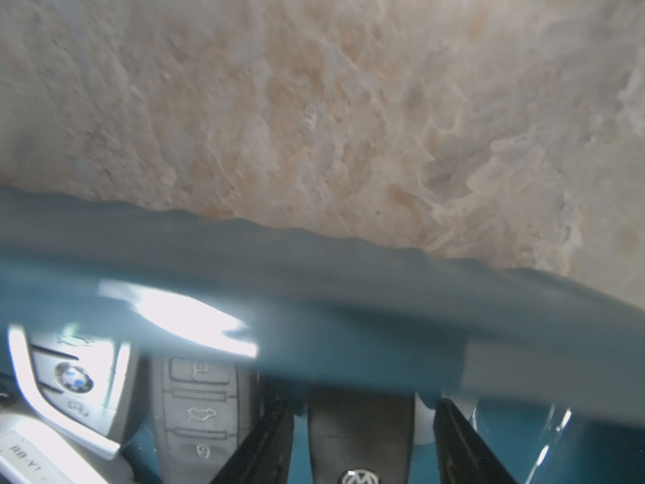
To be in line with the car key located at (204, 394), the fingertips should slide 5 cm to the left.
